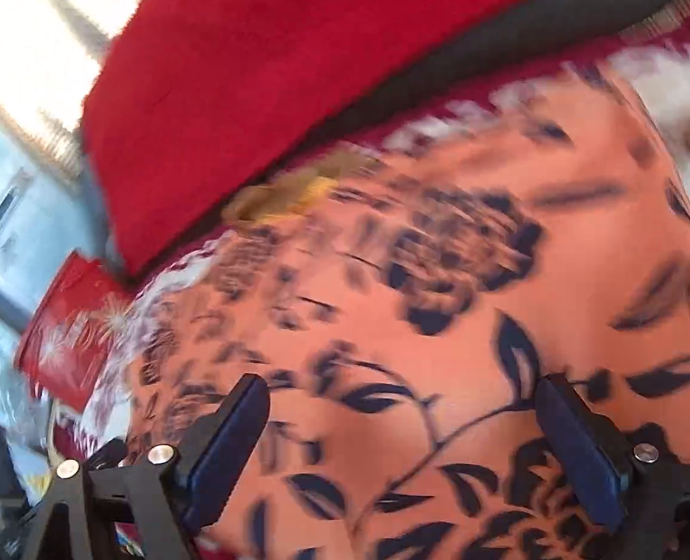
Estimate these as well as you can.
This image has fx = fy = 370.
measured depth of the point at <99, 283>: 734 millimeters
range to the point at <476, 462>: 104 millimeters
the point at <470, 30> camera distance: 297 millimeters
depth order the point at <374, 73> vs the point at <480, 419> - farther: the point at <374, 73>
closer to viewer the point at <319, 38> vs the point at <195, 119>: the point at <319, 38>
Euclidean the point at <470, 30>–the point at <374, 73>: 117 millimeters
